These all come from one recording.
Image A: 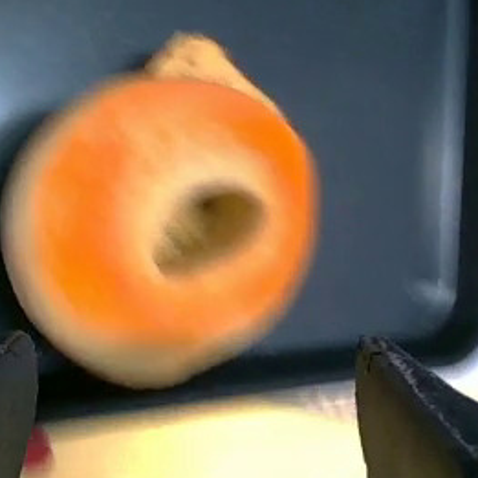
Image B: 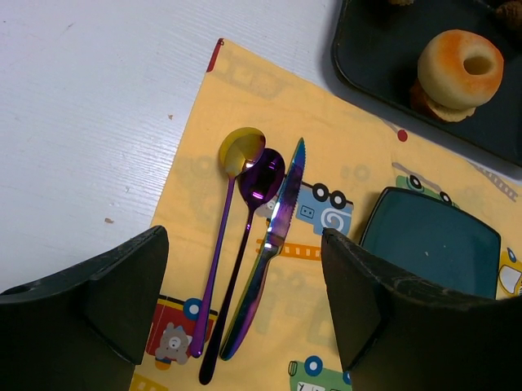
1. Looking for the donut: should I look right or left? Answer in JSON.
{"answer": "right"}
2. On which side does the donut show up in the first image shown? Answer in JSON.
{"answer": "left"}
